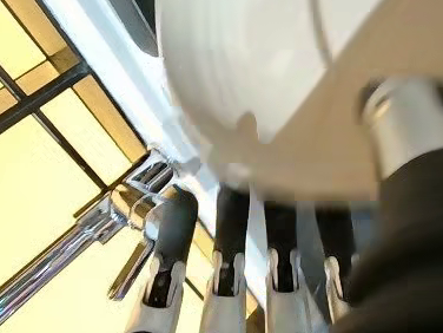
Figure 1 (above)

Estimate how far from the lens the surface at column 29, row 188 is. 38.9 cm
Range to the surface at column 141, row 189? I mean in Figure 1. 33.2 cm
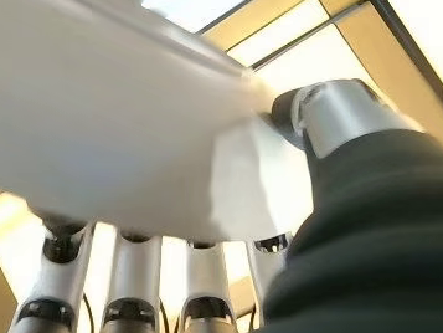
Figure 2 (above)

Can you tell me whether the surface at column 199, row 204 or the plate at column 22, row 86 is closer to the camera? The plate at column 22, row 86
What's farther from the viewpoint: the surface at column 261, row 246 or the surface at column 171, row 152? The surface at column 261, row 246
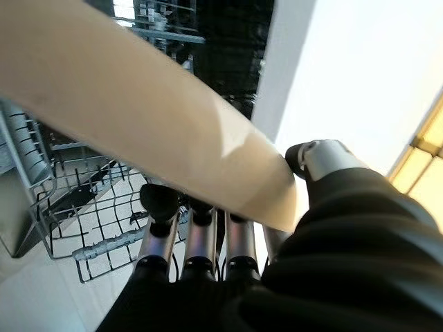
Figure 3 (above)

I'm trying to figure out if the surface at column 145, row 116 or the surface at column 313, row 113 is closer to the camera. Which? The surface at column 145, row 116
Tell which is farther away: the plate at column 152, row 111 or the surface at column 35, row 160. The surface at column 35, row 160
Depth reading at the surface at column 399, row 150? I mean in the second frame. 6.5 cm
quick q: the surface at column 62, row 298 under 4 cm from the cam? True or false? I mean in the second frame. False
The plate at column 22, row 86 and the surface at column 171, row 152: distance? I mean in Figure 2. 3.7 cm
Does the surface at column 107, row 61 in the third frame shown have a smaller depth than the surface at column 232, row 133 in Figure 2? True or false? True
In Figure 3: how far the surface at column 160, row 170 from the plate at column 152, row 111 1.8 cm
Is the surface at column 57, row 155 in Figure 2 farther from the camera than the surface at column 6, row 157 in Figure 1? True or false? False
